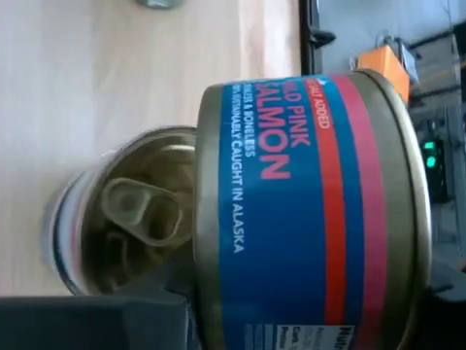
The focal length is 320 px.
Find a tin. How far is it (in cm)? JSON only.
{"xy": [314, 233], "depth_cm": 6.5}
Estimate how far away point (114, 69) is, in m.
0.192
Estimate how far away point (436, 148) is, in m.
2.535
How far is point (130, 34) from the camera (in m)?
0.201
